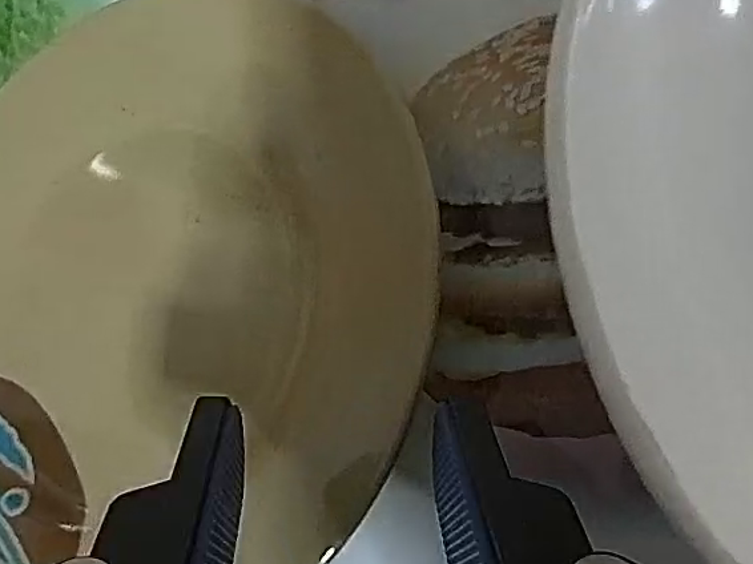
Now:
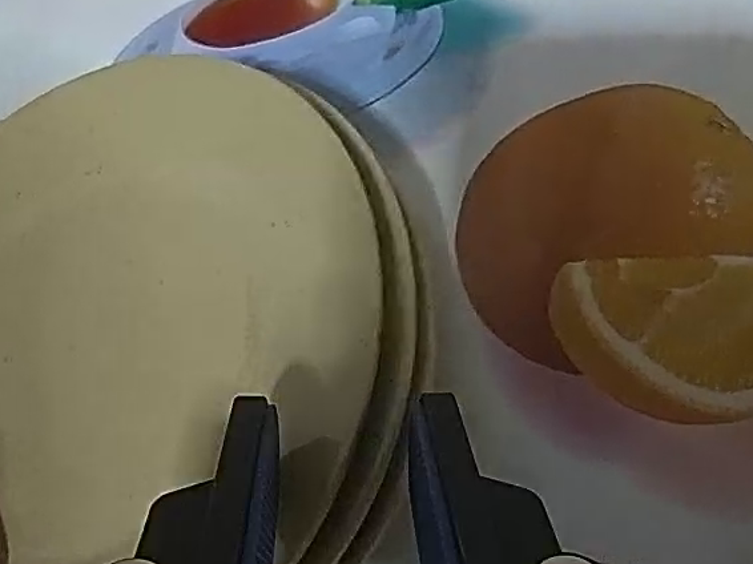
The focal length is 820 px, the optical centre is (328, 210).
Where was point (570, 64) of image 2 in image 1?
out of view
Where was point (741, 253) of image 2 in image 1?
out of view
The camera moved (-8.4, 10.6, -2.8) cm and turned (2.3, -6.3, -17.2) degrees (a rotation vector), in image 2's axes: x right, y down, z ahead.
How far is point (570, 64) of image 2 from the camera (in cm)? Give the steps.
Match in image 1: out of view, so can't triangulate
Estimated depth ≈ 17.7 cm
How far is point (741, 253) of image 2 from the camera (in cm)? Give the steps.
Match in image 1: out of view, so can't triangulate
Estimated depth ≈ 13.9 cm
